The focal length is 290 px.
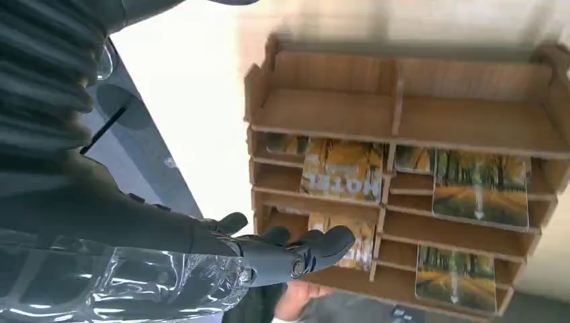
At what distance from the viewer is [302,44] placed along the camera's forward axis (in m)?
0.232

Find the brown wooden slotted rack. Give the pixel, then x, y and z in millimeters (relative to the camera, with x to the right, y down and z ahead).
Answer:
(470, 77), at (129, -60, 201)

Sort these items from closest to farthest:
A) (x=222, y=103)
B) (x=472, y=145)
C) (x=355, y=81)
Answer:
(x=472, y=145)
(x=355, y=81)
(x=222, y=103)

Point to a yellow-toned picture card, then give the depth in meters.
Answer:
[343,171], 0.203 meters

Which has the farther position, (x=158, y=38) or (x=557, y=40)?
(x=158, y=38)

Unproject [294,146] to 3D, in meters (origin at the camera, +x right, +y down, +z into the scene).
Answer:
(0.006, -0.013, 0.220)

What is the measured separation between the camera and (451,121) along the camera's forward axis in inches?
7.65

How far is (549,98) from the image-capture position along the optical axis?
0.625ft

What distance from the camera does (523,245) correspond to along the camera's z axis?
20.2cm

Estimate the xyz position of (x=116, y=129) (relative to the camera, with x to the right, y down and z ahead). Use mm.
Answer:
(-906, -183, 1549)

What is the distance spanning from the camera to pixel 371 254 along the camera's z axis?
230 mm

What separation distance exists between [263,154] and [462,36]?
163 millimetres

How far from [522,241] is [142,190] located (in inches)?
82.40

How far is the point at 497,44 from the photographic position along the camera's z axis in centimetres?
19.8

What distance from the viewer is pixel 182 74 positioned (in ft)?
0.926

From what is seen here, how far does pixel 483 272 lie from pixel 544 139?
4.08 inches

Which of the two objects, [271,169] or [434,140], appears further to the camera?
[271,169]

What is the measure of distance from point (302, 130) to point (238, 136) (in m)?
0.148

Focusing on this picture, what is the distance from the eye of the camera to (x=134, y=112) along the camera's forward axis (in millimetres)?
1416
